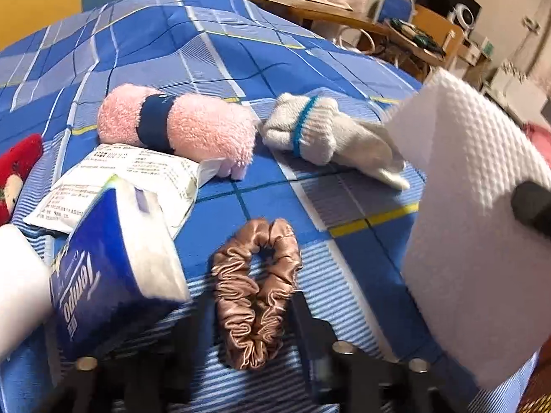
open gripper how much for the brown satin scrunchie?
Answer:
1.5 in.
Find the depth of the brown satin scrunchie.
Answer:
4.4 in.
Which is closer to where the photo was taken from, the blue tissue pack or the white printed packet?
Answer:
The blue tissue pack.
